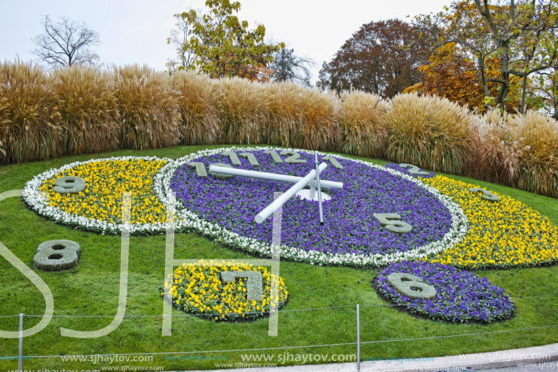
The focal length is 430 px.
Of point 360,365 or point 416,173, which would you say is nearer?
point 360,365

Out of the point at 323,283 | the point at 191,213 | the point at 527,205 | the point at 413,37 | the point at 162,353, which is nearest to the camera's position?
the point at 162,353

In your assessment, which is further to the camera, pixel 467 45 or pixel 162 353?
pixel 467 45

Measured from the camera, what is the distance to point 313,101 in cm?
1101

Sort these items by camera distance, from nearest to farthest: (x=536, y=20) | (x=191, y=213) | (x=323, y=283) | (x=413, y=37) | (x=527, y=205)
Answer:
(x=323, y=283)
(x=191, y=213)
(x=527, y=205)
(x=536, y=20)
(x=413, y=37)

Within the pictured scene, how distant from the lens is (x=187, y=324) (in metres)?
4.38

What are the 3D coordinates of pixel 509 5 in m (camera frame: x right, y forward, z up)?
(9.34, 17.30, 7.32)

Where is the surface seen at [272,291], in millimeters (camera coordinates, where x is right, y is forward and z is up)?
(-73, 4996, -1209)

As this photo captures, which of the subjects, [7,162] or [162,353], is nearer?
[162,353]

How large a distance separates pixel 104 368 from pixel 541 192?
10.2m

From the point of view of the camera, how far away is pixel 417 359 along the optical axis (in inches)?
169

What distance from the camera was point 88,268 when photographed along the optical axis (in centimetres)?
511

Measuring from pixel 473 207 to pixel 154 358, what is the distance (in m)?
6.87

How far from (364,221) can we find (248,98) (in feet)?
15.4

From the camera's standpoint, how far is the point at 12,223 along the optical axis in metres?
5.87

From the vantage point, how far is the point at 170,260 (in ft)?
17.9

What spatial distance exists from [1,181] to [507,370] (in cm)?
754

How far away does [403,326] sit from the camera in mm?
4761

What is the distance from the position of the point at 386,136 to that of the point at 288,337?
306 inches

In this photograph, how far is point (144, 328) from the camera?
426 cm

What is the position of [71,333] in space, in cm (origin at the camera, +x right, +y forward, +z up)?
(-193, 407, -137)

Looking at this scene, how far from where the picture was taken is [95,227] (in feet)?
19.6

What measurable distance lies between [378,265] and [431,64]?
17300mm
